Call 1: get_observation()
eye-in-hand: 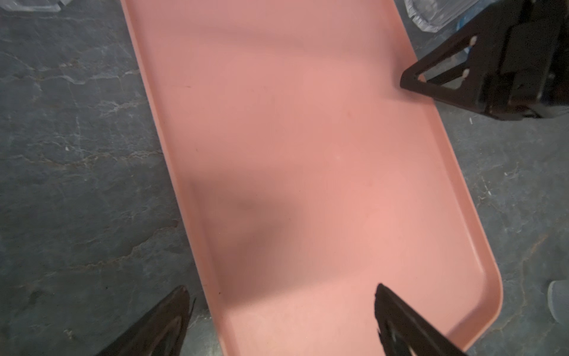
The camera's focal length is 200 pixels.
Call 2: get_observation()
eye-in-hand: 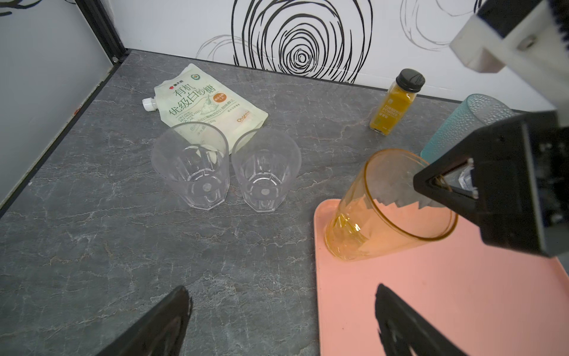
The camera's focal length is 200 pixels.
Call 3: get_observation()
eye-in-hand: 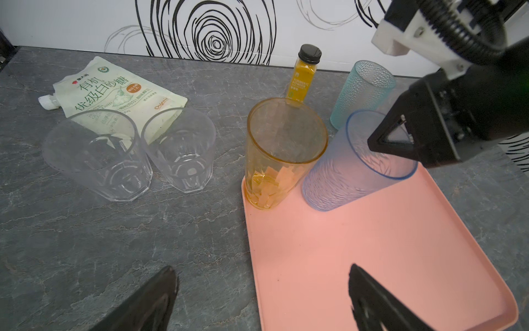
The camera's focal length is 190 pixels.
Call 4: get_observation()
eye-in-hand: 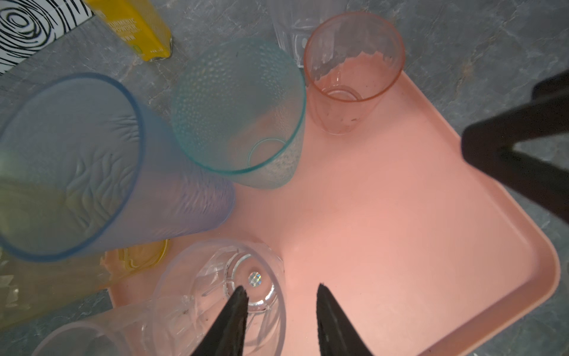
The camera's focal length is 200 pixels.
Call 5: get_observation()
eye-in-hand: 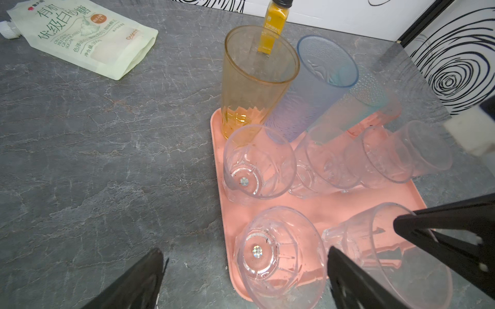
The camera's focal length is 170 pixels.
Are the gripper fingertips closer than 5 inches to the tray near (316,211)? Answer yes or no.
No.
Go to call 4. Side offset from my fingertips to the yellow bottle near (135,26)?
Left: 6.5 inches.
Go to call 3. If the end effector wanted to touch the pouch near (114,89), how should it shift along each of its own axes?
Left: 10.6 inches, up: 2.2 inches and forward: 12.1 inches.
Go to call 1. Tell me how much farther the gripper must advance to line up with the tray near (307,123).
4.7 inches.
